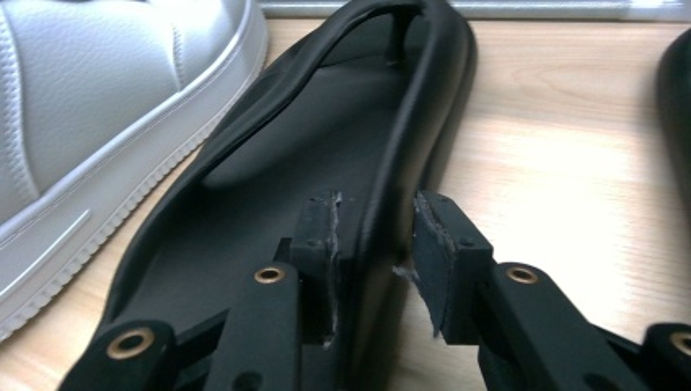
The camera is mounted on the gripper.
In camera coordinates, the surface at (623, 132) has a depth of 155 mm.
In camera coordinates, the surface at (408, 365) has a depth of 113 mm.
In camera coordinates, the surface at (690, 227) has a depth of 124 mm.
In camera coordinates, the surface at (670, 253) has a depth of 120 mm.
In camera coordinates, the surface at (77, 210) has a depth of 151 mm.
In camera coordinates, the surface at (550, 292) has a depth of 62 mm.
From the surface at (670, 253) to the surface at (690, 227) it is 14 mm.
